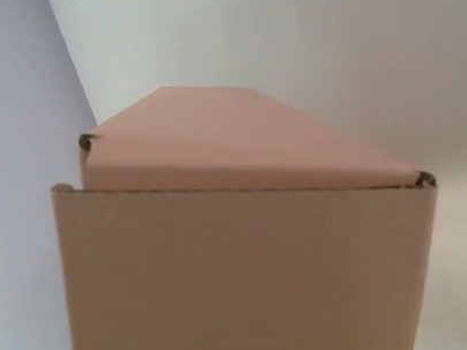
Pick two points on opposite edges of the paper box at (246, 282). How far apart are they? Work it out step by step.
Physical span ≈ 4.2 cm
Edge pixels: (65, 282), (423, 282)
Apparent span = 423 - 65 = 358 px
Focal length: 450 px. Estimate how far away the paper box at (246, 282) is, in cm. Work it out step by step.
Depth = focal length × physical span / apparent span = 450 × 4.2 / 358 = 5.3 cm
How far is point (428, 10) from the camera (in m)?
0.123
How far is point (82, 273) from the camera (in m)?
0.051
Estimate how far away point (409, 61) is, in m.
0.135
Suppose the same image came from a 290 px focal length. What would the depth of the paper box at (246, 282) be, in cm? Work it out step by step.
Depth = focal length × physical span / apparent span = 290 × 4.2 / 358 = 3.4 cm
